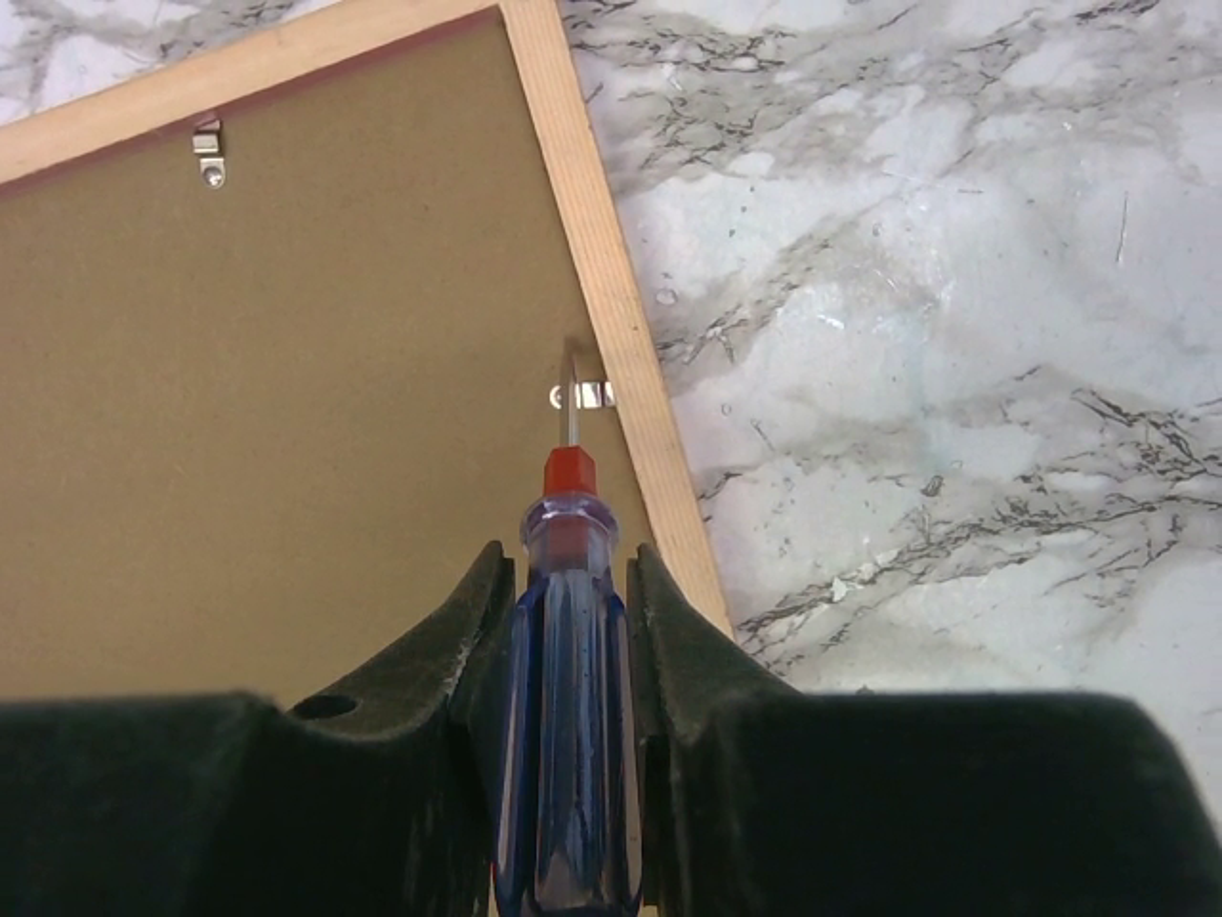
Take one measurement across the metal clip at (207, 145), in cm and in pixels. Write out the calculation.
True size ~ 2.0 cm
Edge pixels: (205, 122), (213, 188)
Apparent size = sqrt((213 - 205)**2 + (188 - 122)**2) = 66 px
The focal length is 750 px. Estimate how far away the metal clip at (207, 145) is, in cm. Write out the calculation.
Depth = focal length * true size / apparent size = 750 * 2.0 / 66 = 22.7 cm
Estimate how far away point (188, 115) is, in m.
0.226
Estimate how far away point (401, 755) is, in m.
0.048
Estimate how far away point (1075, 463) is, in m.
0.230
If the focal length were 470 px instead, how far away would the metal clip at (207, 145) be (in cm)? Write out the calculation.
Depth = focal length * true size / apparent size = 470 * 2.0 / 66 = 14.2 cm
